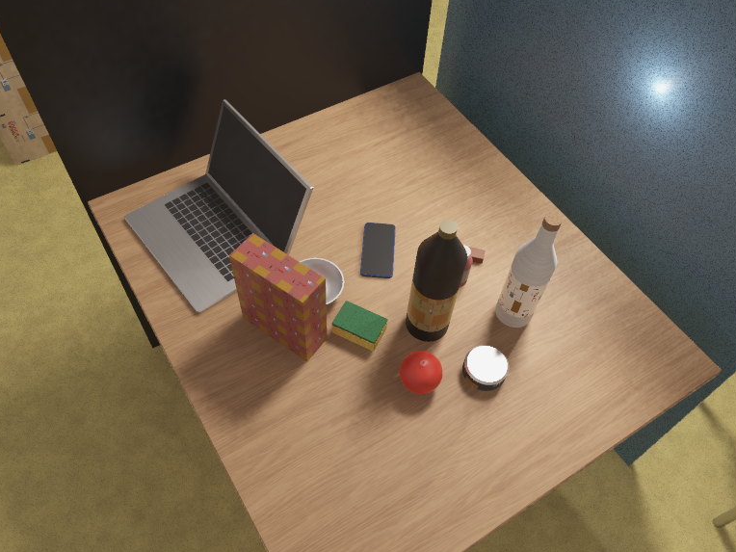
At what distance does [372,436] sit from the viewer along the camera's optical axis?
1.192m

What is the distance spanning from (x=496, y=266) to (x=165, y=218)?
28.94 inches

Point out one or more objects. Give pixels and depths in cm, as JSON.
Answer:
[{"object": "bottle", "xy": [435, 283], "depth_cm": 114.0}, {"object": "box", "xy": [280, 296], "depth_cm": 113.1}, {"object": "sponge", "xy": [359, 326], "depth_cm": 128.0}, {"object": "can", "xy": [486, 367], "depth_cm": 124.2}]

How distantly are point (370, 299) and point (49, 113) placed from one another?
72.8 centimetres

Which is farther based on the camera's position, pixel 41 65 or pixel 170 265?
pixel 170 265

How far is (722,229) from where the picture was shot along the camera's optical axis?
125.9 centimetres

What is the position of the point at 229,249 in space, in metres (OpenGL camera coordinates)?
(-0.296, 0.056, -1.402)

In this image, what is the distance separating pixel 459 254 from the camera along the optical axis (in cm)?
111.1

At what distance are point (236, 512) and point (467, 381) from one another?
0.869 m

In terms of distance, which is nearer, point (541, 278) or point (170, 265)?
point (541, 278)

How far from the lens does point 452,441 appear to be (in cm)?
119.3

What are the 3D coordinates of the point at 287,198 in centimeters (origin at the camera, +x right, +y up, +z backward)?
(-16.4, 15.7, -133.3)

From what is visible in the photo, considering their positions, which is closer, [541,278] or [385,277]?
[541,278]

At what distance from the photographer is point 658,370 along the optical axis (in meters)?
1.293

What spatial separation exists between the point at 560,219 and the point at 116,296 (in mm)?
1553

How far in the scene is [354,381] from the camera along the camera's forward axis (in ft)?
4.109

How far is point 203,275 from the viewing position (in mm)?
1364

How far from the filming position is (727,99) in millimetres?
1134
